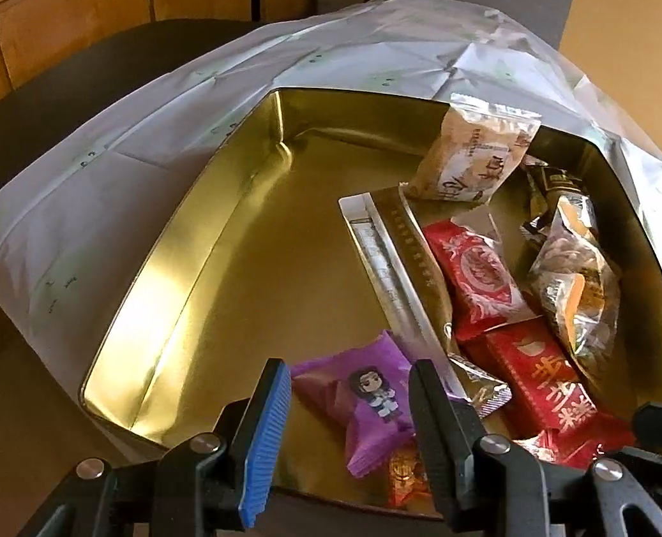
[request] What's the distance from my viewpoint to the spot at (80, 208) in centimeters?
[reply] I'd estimate 27.1 cm.
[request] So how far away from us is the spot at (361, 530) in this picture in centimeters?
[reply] It's about 14.5 cm away.
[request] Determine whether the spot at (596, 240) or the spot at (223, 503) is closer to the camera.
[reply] It's the spot at (223, 503).
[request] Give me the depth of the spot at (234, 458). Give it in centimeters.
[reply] Looks like 7.4 cm.
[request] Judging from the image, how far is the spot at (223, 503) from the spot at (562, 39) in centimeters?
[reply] That's roughly 107.2 cm.
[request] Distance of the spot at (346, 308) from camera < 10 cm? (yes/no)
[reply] No
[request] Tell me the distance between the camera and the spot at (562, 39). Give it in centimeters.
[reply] The spot at (562, 39) sits about 72.3 cm away.
